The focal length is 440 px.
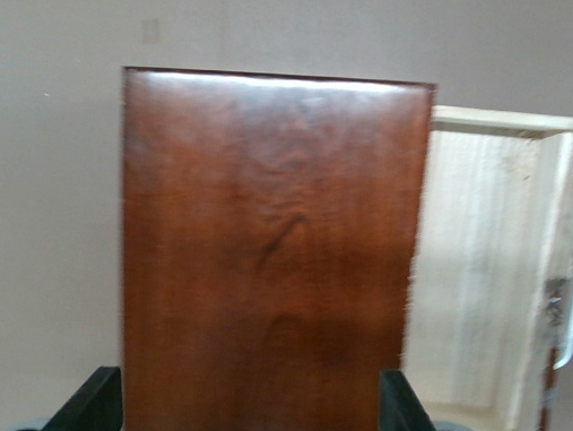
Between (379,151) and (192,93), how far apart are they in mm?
160

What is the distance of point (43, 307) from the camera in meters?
0.628

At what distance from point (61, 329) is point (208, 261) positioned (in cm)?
38.4

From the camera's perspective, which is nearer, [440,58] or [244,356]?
[244,356]

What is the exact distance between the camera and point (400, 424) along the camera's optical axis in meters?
0.120

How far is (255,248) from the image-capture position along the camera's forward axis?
1.236 ft

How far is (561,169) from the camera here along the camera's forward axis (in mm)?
407

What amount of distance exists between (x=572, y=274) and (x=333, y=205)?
0.733 feet

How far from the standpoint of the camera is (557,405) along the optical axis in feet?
1.959

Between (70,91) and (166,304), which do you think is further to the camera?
(70,91)

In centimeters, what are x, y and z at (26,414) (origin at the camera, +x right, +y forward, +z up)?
(-39.9, 65.9, -30.5)

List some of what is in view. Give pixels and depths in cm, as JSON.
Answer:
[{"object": "open drawer", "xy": [489, 290], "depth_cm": 46.1}]

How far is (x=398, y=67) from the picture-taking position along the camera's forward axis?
0.544 meters

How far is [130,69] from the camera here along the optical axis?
1.182ft

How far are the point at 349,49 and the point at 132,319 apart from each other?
402 mm

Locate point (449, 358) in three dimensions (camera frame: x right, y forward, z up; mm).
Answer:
(176, 476, -154)

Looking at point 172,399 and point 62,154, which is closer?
point 172,399

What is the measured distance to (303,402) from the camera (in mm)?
398
